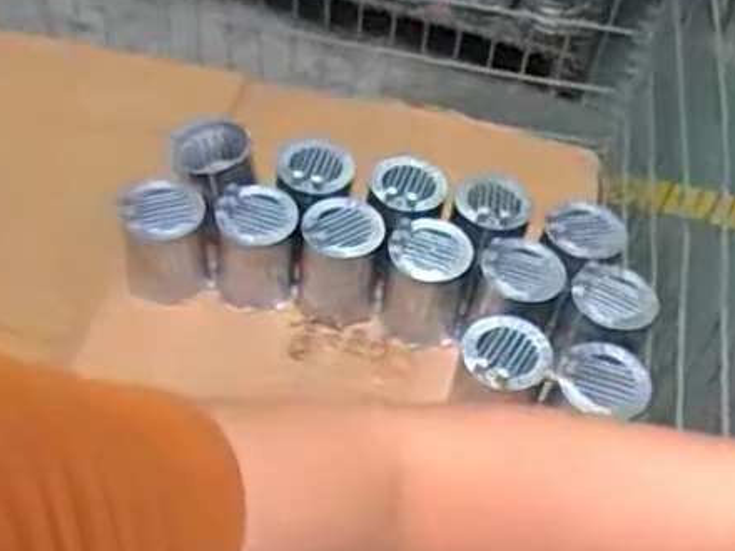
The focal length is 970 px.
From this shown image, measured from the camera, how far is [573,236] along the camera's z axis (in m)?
1.039

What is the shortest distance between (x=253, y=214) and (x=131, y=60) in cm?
57.2

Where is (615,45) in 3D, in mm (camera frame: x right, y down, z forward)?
(352, -325, 1428)

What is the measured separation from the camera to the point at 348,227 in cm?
102.3

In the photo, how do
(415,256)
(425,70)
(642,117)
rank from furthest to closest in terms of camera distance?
(425,70), (642,117), (415,256)

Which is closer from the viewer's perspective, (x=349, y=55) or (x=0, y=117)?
(x=0, y=117)

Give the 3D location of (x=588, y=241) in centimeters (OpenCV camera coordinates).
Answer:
(22.9, -3.4, 102.6)

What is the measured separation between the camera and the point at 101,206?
1523mm

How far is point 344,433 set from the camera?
34.3 cm

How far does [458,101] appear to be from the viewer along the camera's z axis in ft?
5.969

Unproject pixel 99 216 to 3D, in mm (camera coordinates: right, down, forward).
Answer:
(-429, -94, 1533)

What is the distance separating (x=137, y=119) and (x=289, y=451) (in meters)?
1.252

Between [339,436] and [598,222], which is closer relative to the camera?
[339,436]

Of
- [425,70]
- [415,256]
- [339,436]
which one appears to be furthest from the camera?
[425,70]

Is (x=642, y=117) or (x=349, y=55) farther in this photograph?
(x=349, y=55)

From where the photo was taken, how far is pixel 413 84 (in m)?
1.768

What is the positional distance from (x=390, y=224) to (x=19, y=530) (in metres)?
0.825

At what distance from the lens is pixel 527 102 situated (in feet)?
5.985

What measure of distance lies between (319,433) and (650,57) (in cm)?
116.8

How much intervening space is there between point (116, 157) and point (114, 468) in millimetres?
1310

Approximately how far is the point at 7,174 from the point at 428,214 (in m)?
0.734

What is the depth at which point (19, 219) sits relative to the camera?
59.03 inches

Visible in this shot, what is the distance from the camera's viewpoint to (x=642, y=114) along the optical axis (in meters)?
1.397
